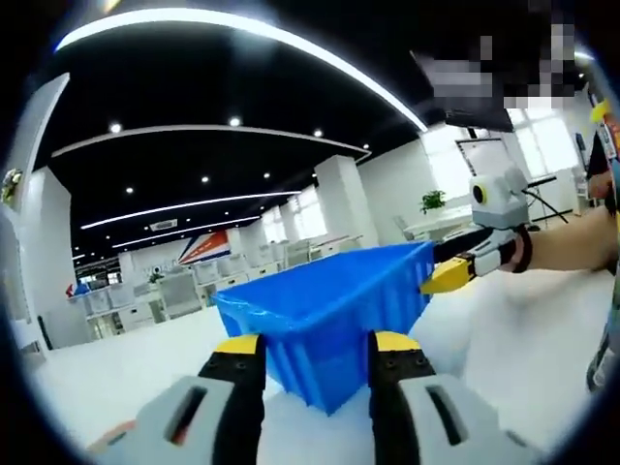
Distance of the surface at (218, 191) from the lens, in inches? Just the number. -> 185.5
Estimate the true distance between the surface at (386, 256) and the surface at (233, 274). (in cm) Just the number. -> 220.8
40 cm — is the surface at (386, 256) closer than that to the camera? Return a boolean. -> true
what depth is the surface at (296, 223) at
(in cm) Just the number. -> 627.5
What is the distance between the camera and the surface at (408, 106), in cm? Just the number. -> 285.0
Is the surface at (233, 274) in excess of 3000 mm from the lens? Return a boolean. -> false
